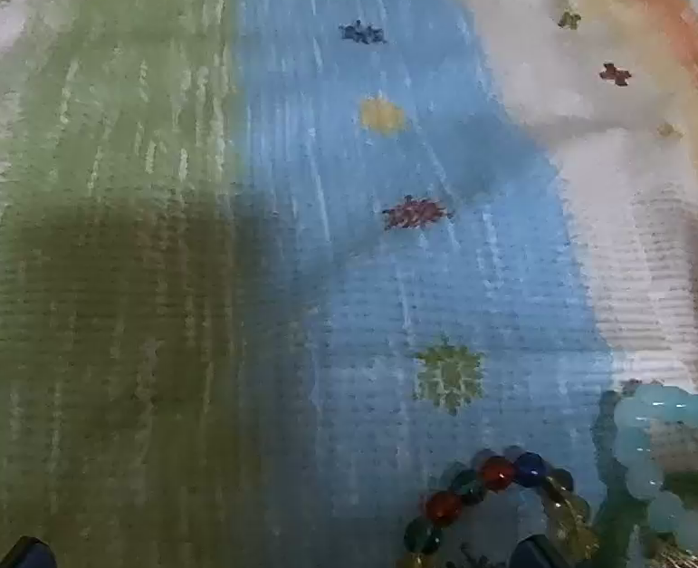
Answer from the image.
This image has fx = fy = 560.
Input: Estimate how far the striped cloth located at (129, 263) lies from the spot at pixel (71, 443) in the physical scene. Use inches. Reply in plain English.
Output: They're about 2.2 in apart.
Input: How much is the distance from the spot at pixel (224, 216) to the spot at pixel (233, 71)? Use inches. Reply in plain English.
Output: Roughly 3.1 in in a straight line.
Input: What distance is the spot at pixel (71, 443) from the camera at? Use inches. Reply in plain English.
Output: Looks like 4.9 in.
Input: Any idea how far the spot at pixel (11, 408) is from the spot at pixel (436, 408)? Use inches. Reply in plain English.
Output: Roughly 4.5 in in a straight line.
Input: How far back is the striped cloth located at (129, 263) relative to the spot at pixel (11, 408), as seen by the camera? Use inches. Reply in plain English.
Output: About 1.3 in further away.
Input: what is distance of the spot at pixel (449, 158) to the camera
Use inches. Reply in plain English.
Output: Estimated at 8.0 in.
